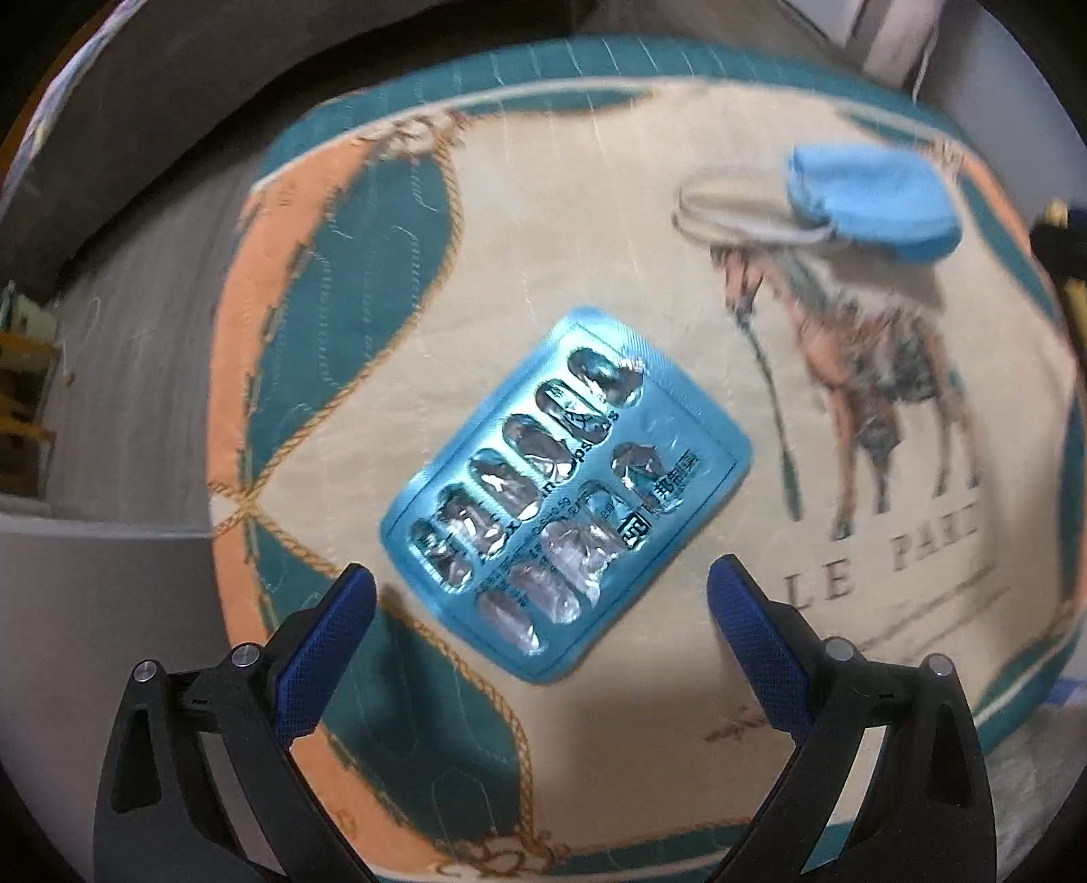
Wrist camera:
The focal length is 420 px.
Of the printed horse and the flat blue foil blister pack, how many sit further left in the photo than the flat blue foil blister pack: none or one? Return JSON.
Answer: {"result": "none"}
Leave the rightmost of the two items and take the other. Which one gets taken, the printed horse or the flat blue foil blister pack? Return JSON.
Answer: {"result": "the flat blue foil blister pack"}
